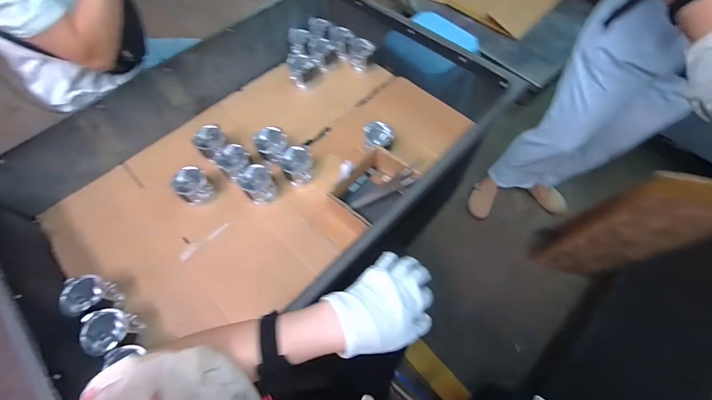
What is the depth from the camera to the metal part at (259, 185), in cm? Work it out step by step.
Opposite edges: (245, 168), (273, 200)
Physical size across the view ~ 11.1 cm
Size in pixels = sqrt((273 - 245)**2 + (200 - 168)**2) = 43 px
Focal length ~ 300 px
Distance from the camera = focal length * physical size / size in pixels = 300 * 11.1 / 43 = 77.4 cm
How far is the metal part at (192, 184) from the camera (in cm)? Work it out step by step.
Opposite edges: (181, 168), (203, 202)
Physical size across the view ~ 10.5 cm
Size in pixels = sqrt((203 - 181)**2 + (202 - 168)**2) = 40 px
Distance from the camera = focal length * physical size / size in pixels = 300 * 10.5 / 40 = 78.8 cm
